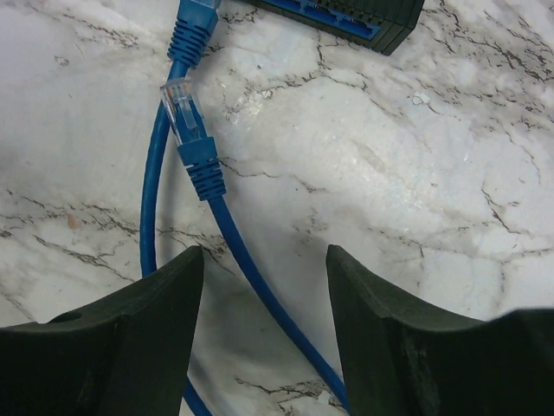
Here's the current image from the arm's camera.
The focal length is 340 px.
Check if pixel column 351, row 333 is closer to camera than pixel column 539, row 171.
Yep.

what depth is pixel column 209, row 243 at
In inches, please. Roughly is fine. Write numbers in words.
Six inches.

how far away is pixel column 473, row 278 from the camera in this shot
In inches, please. Roughly is fine. Write numbers in words.
Six inches.

What distance is there between pixel column 351, row 333 and pixel column 473, row 278 in inches? Roughly is fine. Write numbers in words.
Three inches.

How far off is pixel column 92, row 154 from whoever took this picture in inches? Roughly is fine. Write numbers in words.
Six inches.

